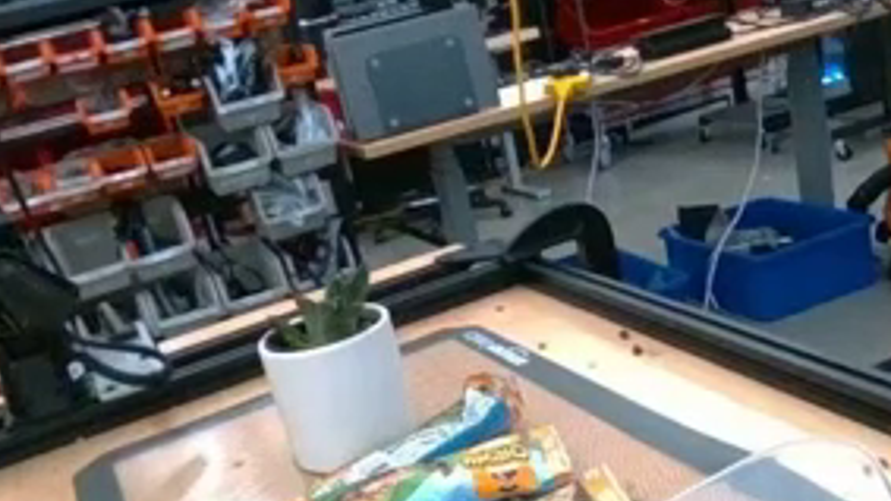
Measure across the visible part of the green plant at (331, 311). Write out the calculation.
Physical size ≈ 5.5 cm
Endpoints: (277, 339), (364, 295)
Apparent size = √((364 - 277)² + (339 - 295)²) = 97 px
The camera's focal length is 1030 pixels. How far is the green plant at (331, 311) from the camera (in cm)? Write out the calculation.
Depth = focal length × physical size / apparent size = 1030 × 5.5 / 97 = 58.4 cm
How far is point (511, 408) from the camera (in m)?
0.557
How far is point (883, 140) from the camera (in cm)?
375.3
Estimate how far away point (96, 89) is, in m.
2.174
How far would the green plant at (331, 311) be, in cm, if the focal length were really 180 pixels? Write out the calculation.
Depth = focal length × physical size / apparent size = 180 × 5.5 / 97 = 10.2 cm
